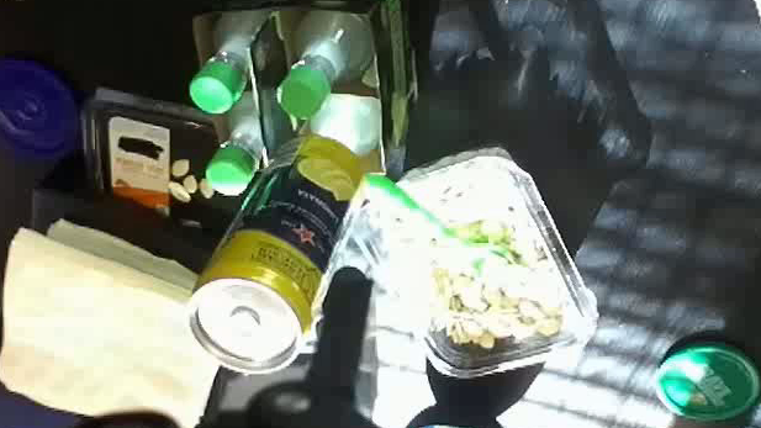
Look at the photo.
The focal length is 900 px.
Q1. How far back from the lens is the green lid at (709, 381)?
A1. 30.6 inches or so.

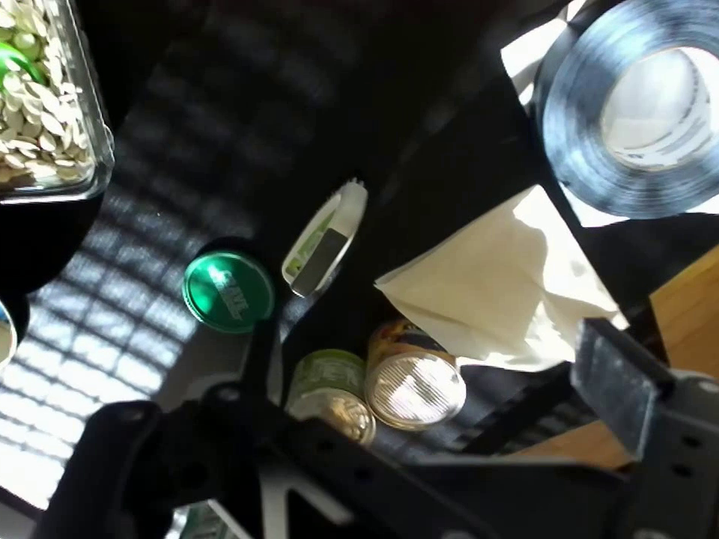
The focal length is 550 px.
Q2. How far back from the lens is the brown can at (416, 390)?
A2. 18.8 inches or so.

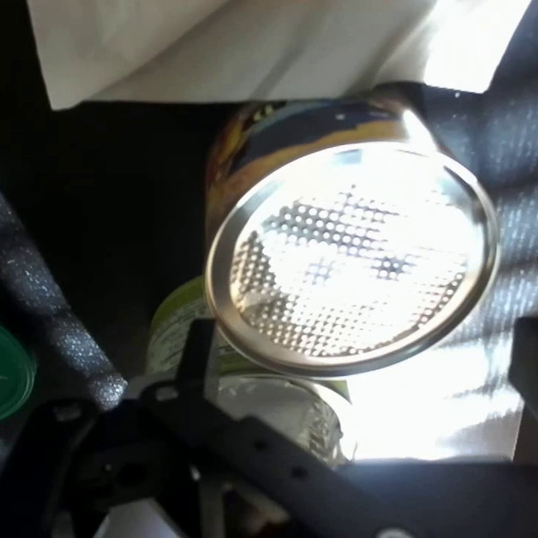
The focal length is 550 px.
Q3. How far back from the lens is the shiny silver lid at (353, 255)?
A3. 6.1 inches or so.

